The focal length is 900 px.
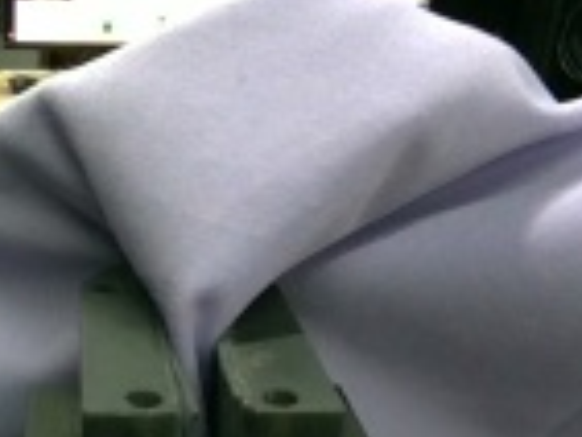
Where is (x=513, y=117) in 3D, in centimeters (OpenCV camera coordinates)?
(2.8, -1.3, 12.7)

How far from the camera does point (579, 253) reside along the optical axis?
0.403ft

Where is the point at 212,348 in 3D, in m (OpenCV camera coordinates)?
(-0.008, 0.014, 0.095)

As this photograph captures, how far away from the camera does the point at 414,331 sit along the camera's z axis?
0.12m

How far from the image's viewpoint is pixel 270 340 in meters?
0.09

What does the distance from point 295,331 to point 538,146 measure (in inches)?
2.18

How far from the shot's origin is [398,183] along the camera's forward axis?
121 millimetres

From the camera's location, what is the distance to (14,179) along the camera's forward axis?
0.397 ft

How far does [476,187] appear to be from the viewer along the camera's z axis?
13.1 centimetres

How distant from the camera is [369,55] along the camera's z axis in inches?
5.06

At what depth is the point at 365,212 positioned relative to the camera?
0.12m

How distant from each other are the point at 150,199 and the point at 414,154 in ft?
0.12

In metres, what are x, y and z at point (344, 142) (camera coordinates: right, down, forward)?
(0.006, -0.009, 0.114)

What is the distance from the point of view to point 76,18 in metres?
2.03

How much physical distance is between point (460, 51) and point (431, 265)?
3.0 cm

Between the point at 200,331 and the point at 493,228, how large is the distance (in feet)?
0.16

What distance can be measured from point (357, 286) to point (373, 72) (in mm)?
29

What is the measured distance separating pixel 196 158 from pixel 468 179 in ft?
0.14
